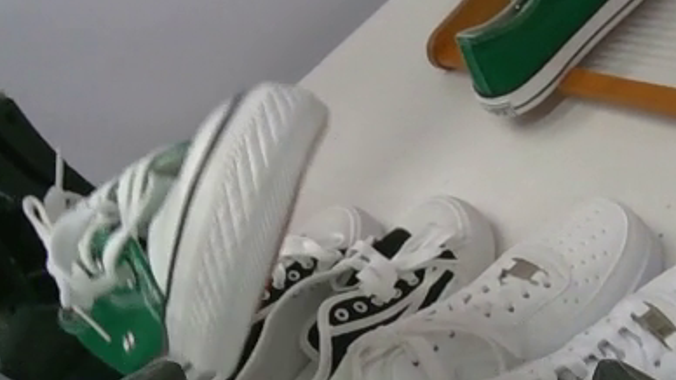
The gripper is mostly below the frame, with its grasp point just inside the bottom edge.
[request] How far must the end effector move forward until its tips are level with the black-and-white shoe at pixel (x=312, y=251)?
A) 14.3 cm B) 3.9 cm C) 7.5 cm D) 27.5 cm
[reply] D)
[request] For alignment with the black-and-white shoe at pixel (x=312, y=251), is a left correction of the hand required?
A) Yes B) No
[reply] A)
